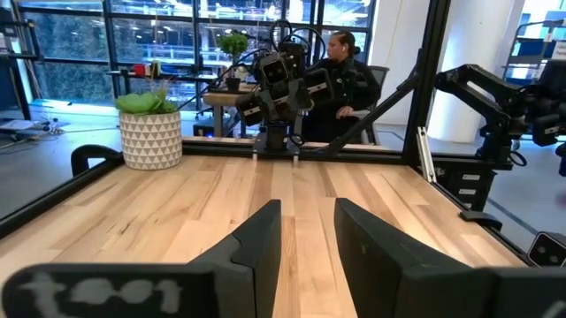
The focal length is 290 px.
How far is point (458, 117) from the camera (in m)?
3.741
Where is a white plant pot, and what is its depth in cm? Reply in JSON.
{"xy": [150, 132], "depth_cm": 62.7}
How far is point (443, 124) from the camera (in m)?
3.842
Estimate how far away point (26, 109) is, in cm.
372.1
